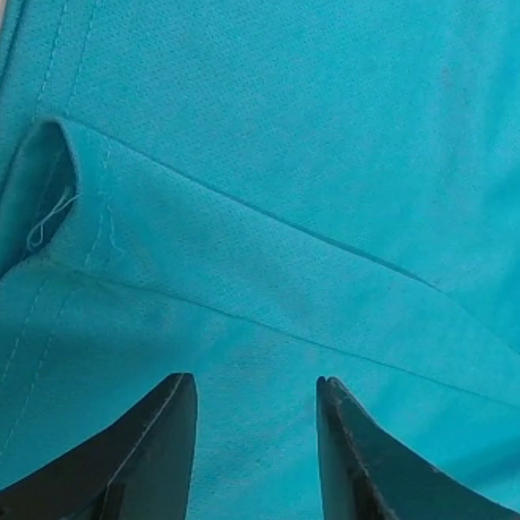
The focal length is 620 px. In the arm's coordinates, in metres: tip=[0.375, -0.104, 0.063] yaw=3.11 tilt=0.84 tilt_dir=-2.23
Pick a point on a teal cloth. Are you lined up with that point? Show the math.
Teal cloth: pixel (444, 158)
Going straight down, the gripper lands at: (172, 340)
Offset right in the picture ≈ 0.118 m
Offset up in the picture ≈ 0.056 m
Picture right, in the arm's axes = (cos(yaw), sin(yaw)) = (cos(3.11), sin(3.11)) = (-1.000, 0.032)
Picture up, in the arm's axes = (-sin(yaw), cos(yaw)) = (-0.032, -1.000)
Move = offset right × picture right + offset up × picture up = 0.118 × (-1.000, 0.032) + 0.056 × (-0.032, -1.000) = (-0.120, -0.052) m
Goal = tip + move = (0.375, -0.104) + (-0.120, -0.052) = (0.255, -0.156) m
Length of the move = √((-0.120)² + (-0.052)²) = 0.131 m
Lined up (within 0.02 m)? 0.131 ≥ 0.02, so no
